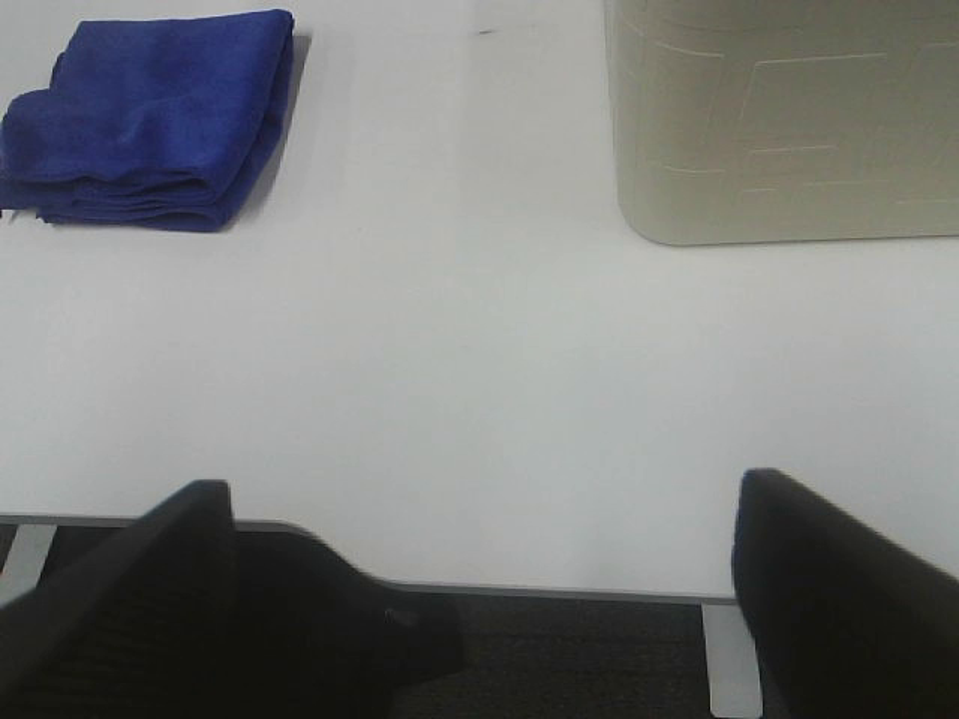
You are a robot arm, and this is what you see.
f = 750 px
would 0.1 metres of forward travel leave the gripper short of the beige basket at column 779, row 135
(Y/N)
Y

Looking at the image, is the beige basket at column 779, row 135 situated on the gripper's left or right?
The answer is right.

